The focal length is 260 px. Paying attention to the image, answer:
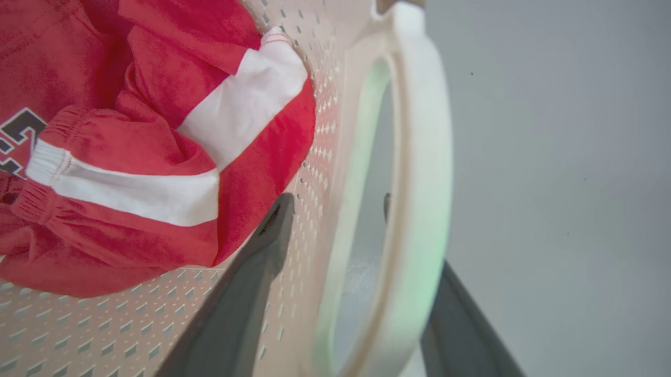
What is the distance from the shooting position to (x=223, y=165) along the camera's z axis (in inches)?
7.49

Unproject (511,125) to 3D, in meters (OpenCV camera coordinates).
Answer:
(0.191, -0.064, 0.271)

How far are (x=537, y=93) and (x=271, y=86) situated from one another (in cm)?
28.0

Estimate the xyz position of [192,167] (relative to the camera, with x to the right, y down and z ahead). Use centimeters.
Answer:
(-8.8, -1.1, 16.3)

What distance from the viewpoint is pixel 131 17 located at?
0.493ft

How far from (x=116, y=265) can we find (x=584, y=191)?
1.553 ft

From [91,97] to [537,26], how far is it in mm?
398

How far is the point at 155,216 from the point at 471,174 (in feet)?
0.919

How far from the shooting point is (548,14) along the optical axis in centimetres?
26.2

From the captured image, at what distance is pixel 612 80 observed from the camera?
286 mm

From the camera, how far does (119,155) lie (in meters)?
0.147

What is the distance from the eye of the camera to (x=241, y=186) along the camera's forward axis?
19.9cm

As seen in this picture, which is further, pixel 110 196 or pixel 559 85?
pixel 559 85

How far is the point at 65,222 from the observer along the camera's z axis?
149 mm

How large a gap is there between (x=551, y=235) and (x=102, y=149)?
1.425 ft

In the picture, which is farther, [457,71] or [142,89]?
[457,71]

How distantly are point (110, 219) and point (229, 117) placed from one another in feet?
0.320

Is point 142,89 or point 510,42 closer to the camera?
point 142,89

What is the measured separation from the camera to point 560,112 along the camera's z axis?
0.921ft

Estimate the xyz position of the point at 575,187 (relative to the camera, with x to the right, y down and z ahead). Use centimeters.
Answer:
(29.1, 0.2, 29.9)

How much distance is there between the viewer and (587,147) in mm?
294
